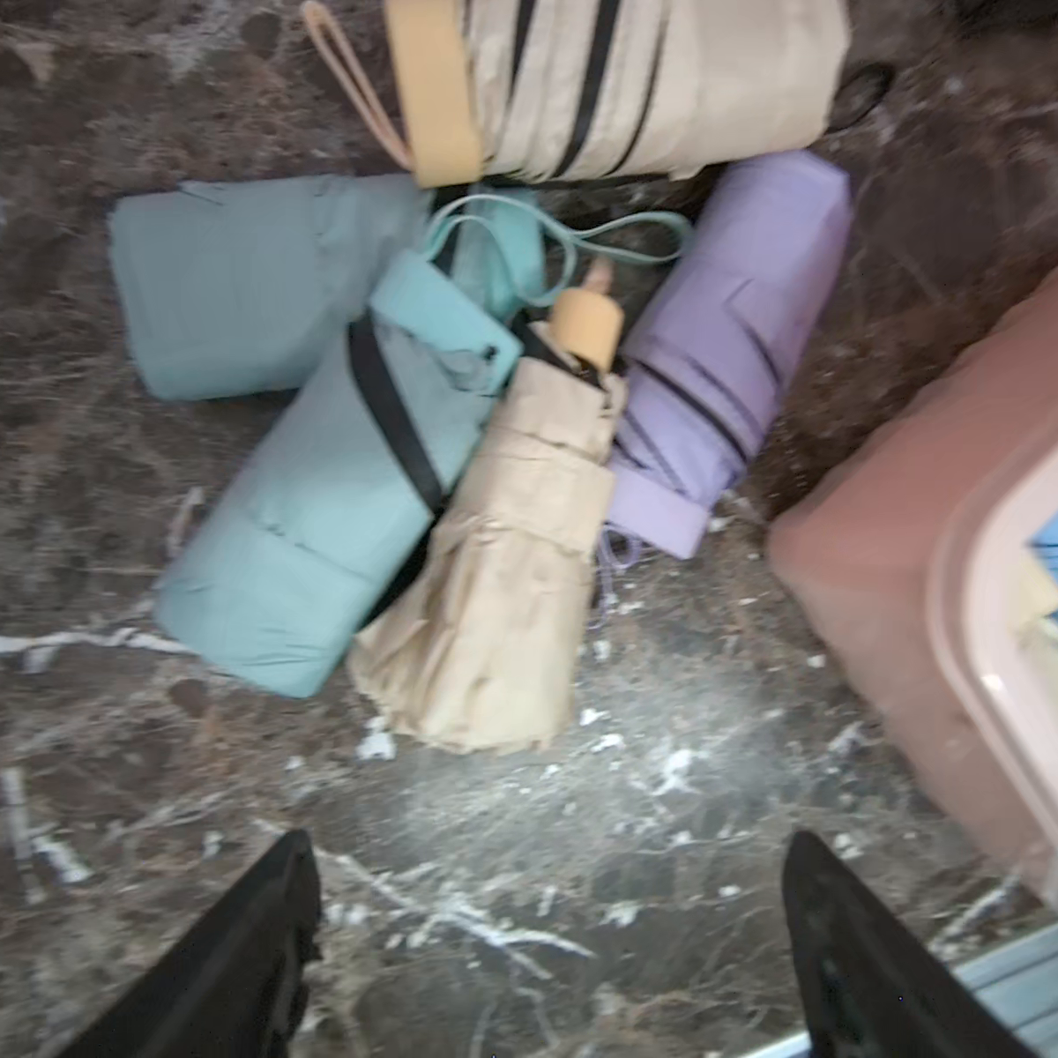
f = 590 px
The distance from the camera to the lilac umbrella near <718, 339> is 23.4 cm.
The real-world width of the lilac umbrella near <718, 339> is close to 6.5 cm.
